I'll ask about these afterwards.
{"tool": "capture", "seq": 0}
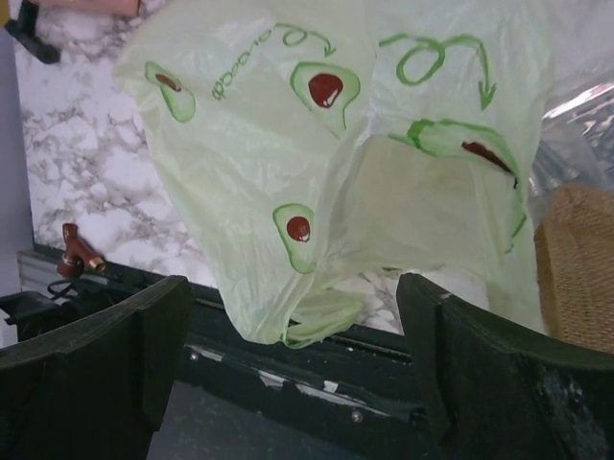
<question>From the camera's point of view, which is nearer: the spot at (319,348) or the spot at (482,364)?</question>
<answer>The spot at (482,364)</answer>
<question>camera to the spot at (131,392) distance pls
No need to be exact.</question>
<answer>~4 inches</answer>
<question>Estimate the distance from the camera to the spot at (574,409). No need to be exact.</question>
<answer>~2 inches</answer>
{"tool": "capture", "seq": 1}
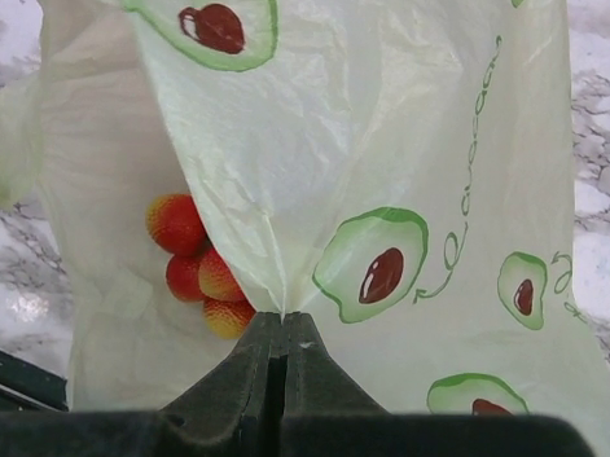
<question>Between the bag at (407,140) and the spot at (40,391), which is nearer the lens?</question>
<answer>The bag at (407,140)</answer>
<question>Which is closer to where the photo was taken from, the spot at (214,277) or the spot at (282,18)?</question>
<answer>The spot at (282,18)</answer>
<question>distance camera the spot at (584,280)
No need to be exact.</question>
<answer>~16 inches</answer>
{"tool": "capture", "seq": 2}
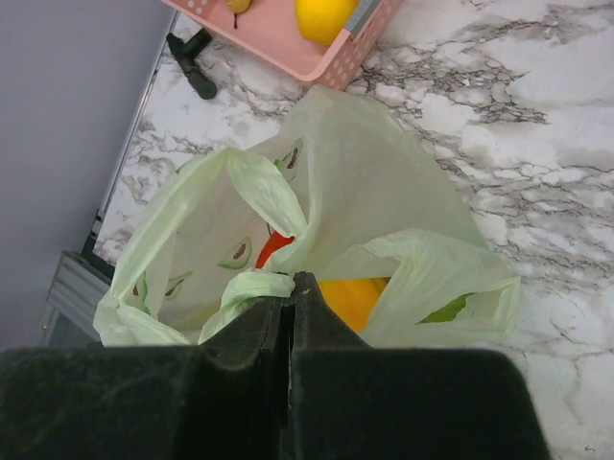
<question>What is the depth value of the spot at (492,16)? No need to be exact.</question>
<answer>~16 inches</answer>
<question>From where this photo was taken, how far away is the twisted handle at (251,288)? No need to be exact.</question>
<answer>~5 inches</answer>
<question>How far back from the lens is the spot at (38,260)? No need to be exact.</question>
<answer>~24 inches</answer>
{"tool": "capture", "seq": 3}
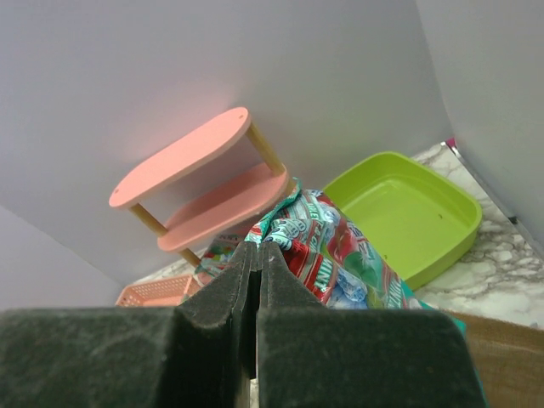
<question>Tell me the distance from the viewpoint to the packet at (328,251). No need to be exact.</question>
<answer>~7 inches</answer>
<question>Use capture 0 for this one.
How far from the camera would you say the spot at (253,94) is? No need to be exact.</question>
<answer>~10 inches</answer>
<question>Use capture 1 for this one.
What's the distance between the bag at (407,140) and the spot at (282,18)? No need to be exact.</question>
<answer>~2 inches</answer>
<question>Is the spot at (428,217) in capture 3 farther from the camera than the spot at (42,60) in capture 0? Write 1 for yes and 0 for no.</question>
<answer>1</answer>
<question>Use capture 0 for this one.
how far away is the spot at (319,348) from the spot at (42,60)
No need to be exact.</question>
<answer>~23 inches</answer>
